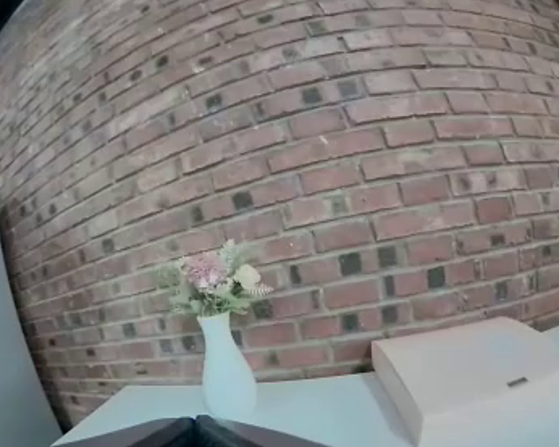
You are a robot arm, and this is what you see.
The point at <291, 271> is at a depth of fifty-three centimetres.
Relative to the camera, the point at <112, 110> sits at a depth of fifty-eight centimetres.
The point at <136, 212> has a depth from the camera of fifty-five centimetres.
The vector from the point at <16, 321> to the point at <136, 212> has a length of sixty-two centimetres.
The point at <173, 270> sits forty-two centimetres from the camera.
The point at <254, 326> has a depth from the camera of fifty-two centimetres.
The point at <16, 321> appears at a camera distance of forty-six centimetres.
